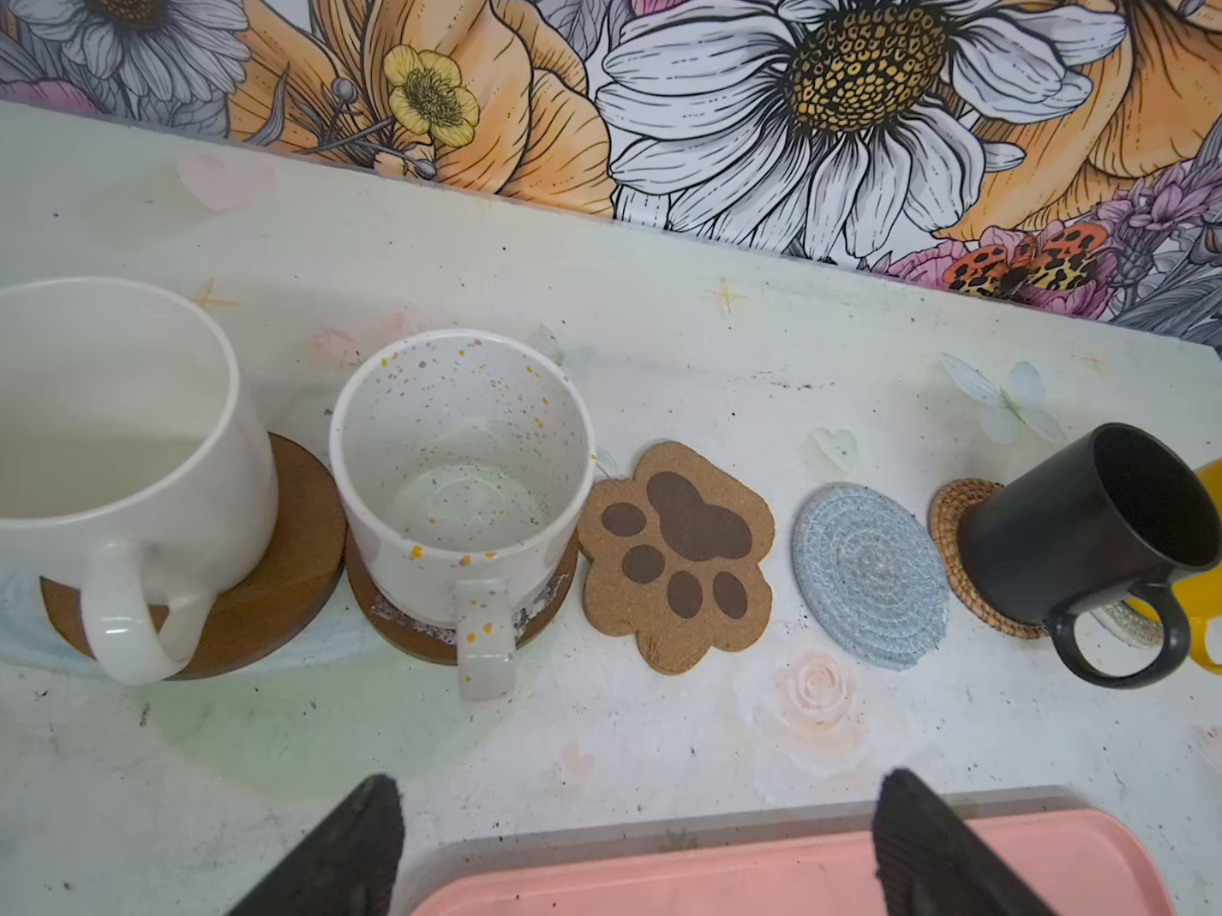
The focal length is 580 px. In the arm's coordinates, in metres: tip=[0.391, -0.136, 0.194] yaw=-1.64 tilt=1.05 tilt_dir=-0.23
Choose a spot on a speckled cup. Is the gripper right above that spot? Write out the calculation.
Speckled cup: at (464, 466)
Spot straight below the gripper: (521, 849)
Offset right in the picture ~ -0.046 m
Offset up in the picture ~ 0.152 m
Picture right, in the arm's axes = (cos(yaw), sin(yaw)) = (cos(-1.64), sin(-1.64)) = (-0.069, -0.998)
Picture up, in the arm's axes = (-sin(yaw), cos(yaw)) = (0.998, -0.069)
Move = offset right * picture right + offset up * picture up = -0.046 * (-0.069, -0.998) + 0.152 * (0.998, -0.069) = (0.155, 0.035) m
New position = tip + move = (0.391, -0.136) + (0.155, 0.035) = (0.546, -0.101) m
Length of the move = sqrt(0.155**2 + 0.035**2) = 0.159 m
Lined up (within 0.02 m)? 0.159 >= 0.02, so no
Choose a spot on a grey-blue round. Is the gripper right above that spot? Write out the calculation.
Grey-blue round: at (870, 573)
Spot straight below the gripper: (521, 849)
Offset right in the picture ~ 0.193 m
Offset up in the picture ~ 0.134 m
Picture right, in the arm's axes = (cos(yaw), sin(yaw)) = (cos(-1.64), sin(-1.64)) = (-0.069, -0.998)
Picture up, in the arm's axes = (-sin(yaw), cos(yaw)) = (0.998, -0.069)
Move = offset right * picture right + offset up * picture up = 0.193 * (-0.069, -0.998) + 0.134 * (0.998, -0.069) = (0.120, -0.202) m
New position = tip + move = (0.391, -0.136) + (0.120, -0.202) = (0.511, -0.338) m
Length of the move = sqrt(0.120**2 + (-0.202)**2) = 0.235 m
Lined up (within 0.02 m)? 0.235 >= 0.02, so no
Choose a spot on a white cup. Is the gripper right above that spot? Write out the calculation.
White cup: at (64, 432)
Spot straight below the gripper: (521, 849)
Offset right in the picture ~ -0.177 m
Offset up in the picture ~ 0.116 m
Picture right, in the arm's axes = (cos(yaw), sin(yaw)) = (cos(-1.64), sin(-1.64)) = (-0.069, -0.998)
Picture up, in the arm's axes = (-sin(yaw), cos(yaw)) = (0.998, -0.069)
Move = offset right * picture right + offset up * picture up = -0.177 * (-0.069, -0.998) + 0.116 * (0.998, -0.069) = (0.128, 0.169) m
New position = tip + move = (0.391, -0.136) + (0.128, 0.169) = (0.519, 0.033) m
Length of the move = sqrt(0.128**2 + 0.169**2) = 0.212 m
Lined up (within 0.02 m)? 0.212 >= 0.02, so no
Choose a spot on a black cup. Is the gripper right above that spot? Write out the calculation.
Black cup: at (1088, 528)
Spot straight below the gripper: (521, 849)
Offset right in the picture ~ 0.268 m
Offset up in the picture ~ 0.131 m
Picture right, in the arm's axes = (cos(yaw), sin(yaw)) = (cos(-1.64), sin(-1.64)) = (-0.069, -0.998)
Picture up, in the arm's axes = (-sin(yaw), cos(yaw)) = (0.998, -0.069)
Move = offset right * picture right + offset up * picture up = 0.268 * (-0.069, -0.998) + 0.131 * (0.998, -0.069) = (0.112, -0.277) m
New position = tip + move = (0.391, -0.136) + (0.112, -0.277) = (0.503, -0.413) m
Length of the move = sqrt(0.112**2 + (-0.277)**2) = 0.299 m
Lined up (within 0.02 m)? 0.299 >= 0.02, so no
